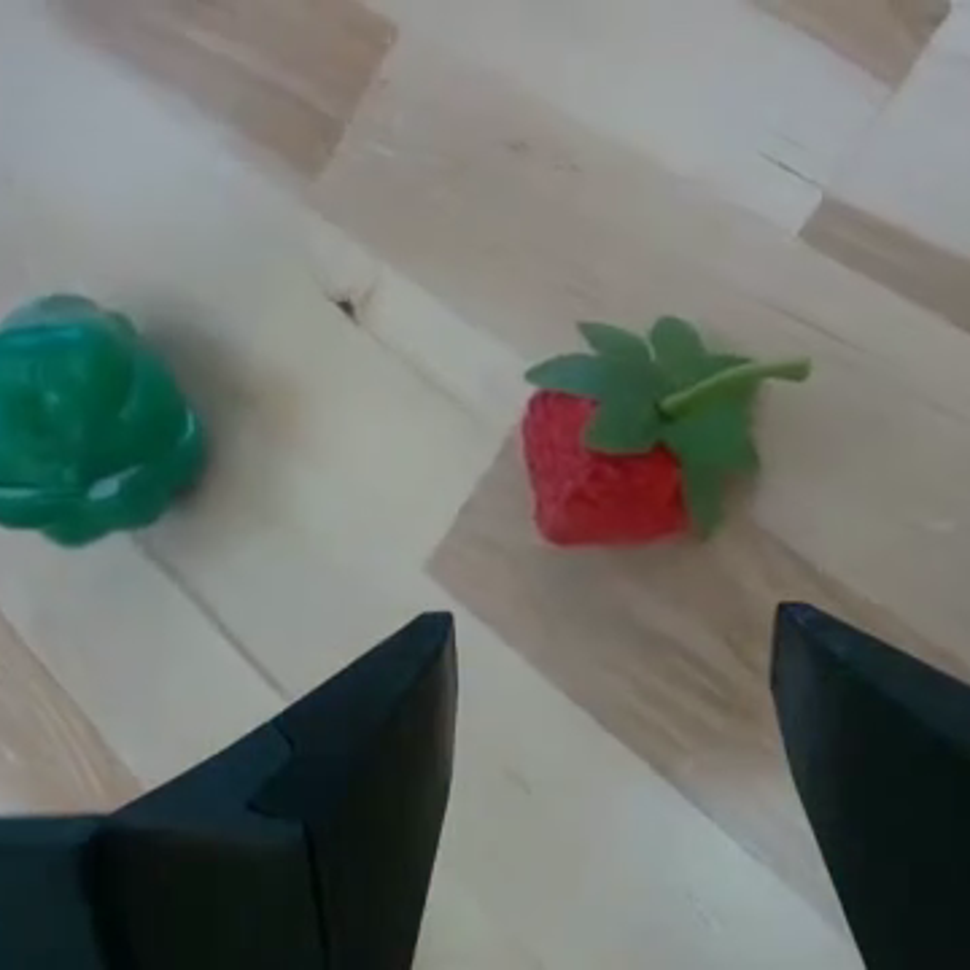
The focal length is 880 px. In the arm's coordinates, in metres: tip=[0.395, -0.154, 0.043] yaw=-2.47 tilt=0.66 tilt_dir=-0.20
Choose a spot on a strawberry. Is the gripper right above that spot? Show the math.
Strawberry: at (604, 464)
Spot straight below the gripper: (713, 638)
Offset right in the image ≈ -0.007 m
Offset up in the image ≈ 0.026 m
Image right, in the arm's axes = (cos(yaw), sin(yaw)) = (cos(-2.47), sin(-2.47)) = (-0.783, -0.622)
Image up, in the arm's axes = (-sin(yaw), cos(yaw)) = (0.622, -0.783)
Move = offset right × image right + offset up × image up = -0.007 × (-0.783, -0.622) + 0.026 × (0.622, -0.783) = (0.022, -0.016) m
New position = tip + move = (0.395, -0.154) + (0.022, -0.016) = (0.417, -0.170) m
Length of the move = √(0.022² + (-0.016)²) = 0.027 m
Lined up (within 0.02 m)? 0.027 ≥ 0.02, so no
